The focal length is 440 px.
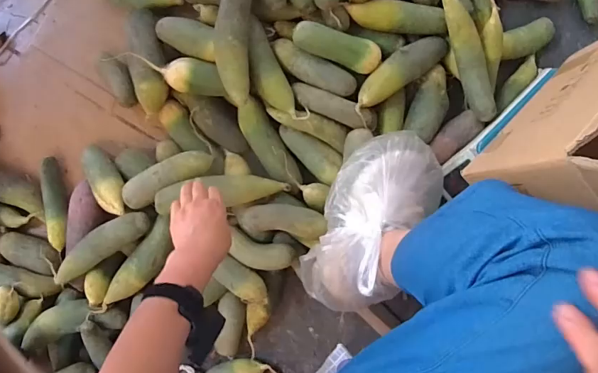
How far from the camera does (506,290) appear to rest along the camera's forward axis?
0.260 meters

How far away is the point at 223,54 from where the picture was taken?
0.633m

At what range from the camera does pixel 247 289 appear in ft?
2.274

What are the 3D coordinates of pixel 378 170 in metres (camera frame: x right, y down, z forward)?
(0.110, -0.023, 0.598)

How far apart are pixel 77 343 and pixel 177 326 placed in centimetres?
54.6

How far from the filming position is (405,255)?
44.2 cm

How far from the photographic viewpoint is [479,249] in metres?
0.309

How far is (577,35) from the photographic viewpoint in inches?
28.29

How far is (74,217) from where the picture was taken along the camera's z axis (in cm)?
72.1

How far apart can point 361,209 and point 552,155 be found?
27.7 centimetres

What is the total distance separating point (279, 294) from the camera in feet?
2.440

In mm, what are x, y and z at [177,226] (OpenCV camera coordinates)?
(-148, 48, 518)

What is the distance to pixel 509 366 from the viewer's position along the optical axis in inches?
9.24

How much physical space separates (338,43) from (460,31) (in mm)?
200

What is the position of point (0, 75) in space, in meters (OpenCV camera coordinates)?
(-0.698, -0.260, 0.816)
